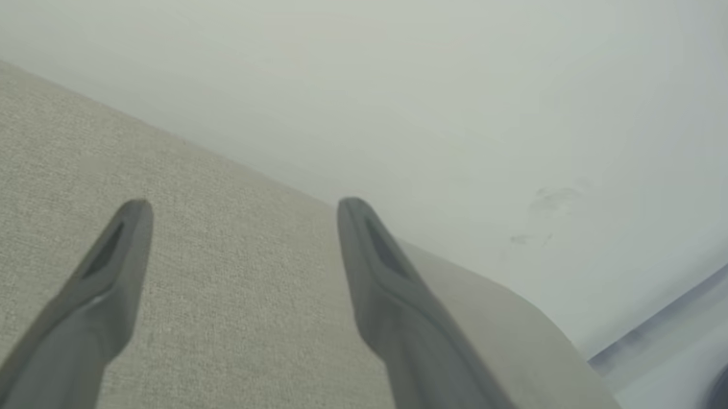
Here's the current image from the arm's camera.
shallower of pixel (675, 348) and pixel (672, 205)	Pixel (672, 205).
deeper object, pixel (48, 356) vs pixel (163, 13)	Pixel (163, 13).
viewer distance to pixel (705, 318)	126.1 cm.
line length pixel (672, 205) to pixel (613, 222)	11.9 cm.
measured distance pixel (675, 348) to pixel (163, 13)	137.0 cm.
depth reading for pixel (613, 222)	98.8 cm.
